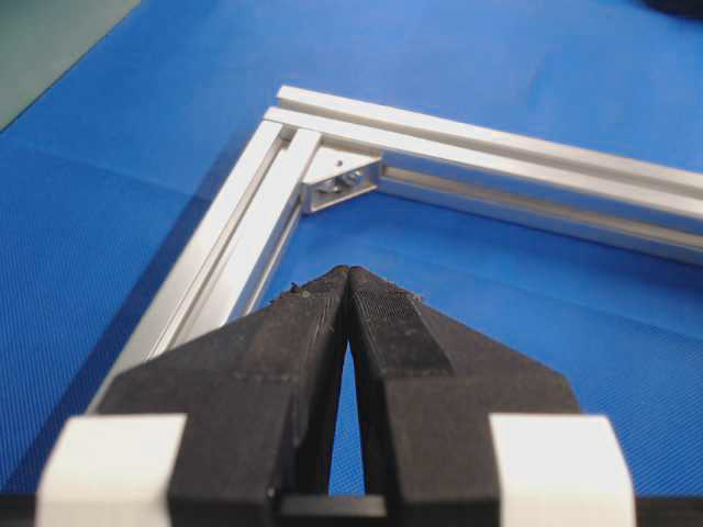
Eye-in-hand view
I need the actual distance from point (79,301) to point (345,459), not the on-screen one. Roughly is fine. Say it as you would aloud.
Twelve centimetres.
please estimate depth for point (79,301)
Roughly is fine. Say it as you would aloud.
Twenty-seven centimetres.
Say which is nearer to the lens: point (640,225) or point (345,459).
Point (345,459).
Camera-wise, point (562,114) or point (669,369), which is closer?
Point (669,369).
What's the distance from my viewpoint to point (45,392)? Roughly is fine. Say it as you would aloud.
Twenty-four centimetres.
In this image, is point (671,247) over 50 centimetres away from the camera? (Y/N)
N.
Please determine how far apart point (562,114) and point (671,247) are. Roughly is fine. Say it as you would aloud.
Ten centimetres.
